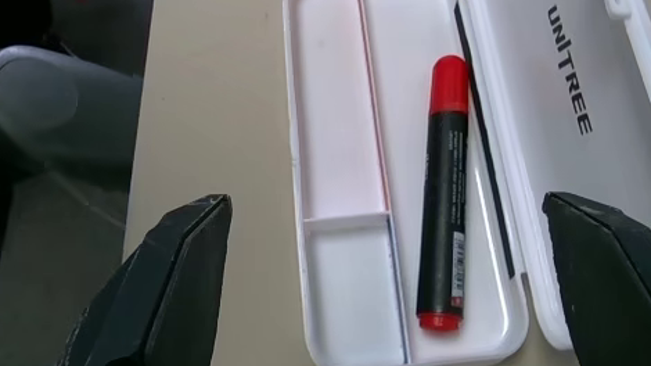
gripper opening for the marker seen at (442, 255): 1.6 cm.
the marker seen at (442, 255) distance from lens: 21.4 cm.
